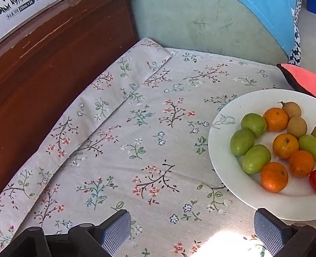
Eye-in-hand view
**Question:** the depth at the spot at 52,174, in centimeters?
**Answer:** About 30.2 cm.

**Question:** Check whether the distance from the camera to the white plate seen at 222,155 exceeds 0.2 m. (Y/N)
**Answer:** Y

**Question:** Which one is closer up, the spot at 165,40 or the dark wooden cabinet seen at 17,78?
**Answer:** I'd say the dark wooden cabinet seen at 17,78.

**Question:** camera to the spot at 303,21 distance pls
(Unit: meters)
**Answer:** Estimated at 1.264 m.

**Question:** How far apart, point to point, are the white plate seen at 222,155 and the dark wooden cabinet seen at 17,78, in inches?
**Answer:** Approximately 10.9 in.

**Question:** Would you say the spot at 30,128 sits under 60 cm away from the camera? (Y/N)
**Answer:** Y

